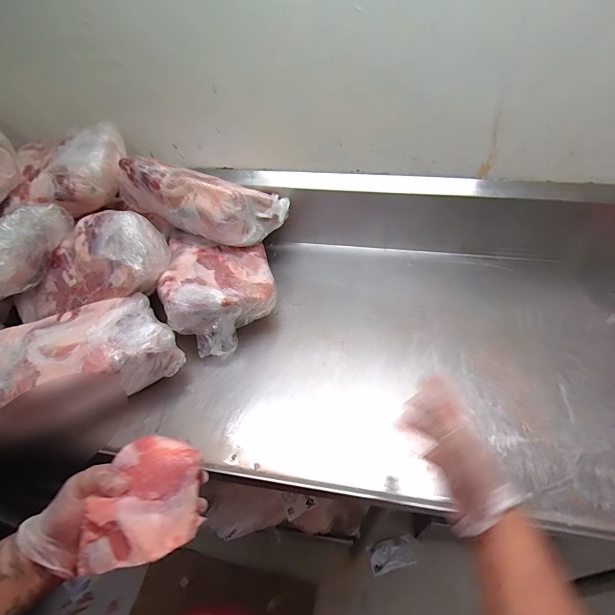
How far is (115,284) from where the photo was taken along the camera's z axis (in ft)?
2.194

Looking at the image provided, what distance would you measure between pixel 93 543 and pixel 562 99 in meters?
1.078

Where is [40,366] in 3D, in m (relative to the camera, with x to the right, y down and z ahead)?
(-0.432, 0.095, 0.549)

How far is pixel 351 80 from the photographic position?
75.9 cm

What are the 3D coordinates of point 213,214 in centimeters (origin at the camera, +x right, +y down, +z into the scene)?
(-21.2, -20.9, 76.2)

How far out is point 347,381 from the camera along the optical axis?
0.687 metres

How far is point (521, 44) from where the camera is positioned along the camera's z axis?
2.248 feet

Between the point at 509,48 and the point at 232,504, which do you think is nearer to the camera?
the point at 509,48

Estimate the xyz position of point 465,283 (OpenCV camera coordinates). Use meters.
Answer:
(0.407, -0.062, 0.874)

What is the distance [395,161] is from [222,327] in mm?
589

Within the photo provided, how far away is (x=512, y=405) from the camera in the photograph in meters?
0.634

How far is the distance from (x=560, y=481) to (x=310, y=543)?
34.64 inches

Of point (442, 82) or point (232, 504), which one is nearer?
point (442, 82)

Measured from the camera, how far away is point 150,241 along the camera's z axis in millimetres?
721

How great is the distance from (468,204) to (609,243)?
375 millimetres

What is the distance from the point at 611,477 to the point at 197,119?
114.5cm

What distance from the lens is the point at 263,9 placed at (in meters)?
0.750

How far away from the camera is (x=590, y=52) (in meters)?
0.665

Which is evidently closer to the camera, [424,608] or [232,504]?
[232,504]

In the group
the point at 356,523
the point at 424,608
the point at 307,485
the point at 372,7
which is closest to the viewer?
the point at 307,485

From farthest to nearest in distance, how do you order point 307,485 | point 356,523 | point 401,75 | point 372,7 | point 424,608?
point 424,608 → point 356,523 → point 401,75 → point 372,7 → point 307,485

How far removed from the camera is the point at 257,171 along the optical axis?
92.4cm

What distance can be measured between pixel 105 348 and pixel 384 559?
1139 mm
